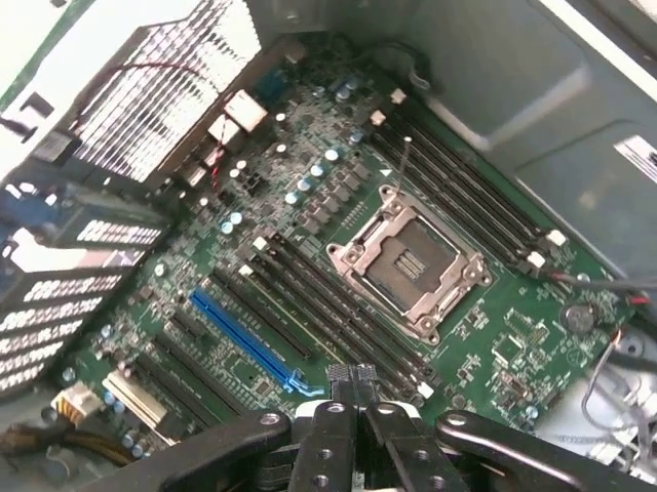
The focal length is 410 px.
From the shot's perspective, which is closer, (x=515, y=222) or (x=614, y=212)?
(x=614, y=212)

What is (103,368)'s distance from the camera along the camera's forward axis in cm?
29.0

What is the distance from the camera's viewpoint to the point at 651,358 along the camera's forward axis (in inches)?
12.01

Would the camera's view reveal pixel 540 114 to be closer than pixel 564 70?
No

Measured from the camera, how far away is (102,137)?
0.192 metres

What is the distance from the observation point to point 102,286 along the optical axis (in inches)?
10.42

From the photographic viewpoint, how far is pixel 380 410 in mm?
109

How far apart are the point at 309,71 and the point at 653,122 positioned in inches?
8.23

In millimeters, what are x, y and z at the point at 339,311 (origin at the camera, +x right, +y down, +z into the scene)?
(8, 42, 285)

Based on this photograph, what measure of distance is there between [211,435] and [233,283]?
0.198m

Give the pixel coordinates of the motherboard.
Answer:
[338, 255]

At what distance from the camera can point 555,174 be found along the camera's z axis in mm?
245

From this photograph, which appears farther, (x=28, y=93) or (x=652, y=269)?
(x=652, y=269)

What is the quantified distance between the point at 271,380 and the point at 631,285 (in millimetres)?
232

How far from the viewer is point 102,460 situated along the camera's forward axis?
0.897 ft

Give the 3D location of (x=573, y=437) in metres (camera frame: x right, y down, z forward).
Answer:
(0.183, 0.139, 0.298)

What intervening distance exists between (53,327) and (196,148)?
5.72 inches

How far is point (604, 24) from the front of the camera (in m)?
0.140
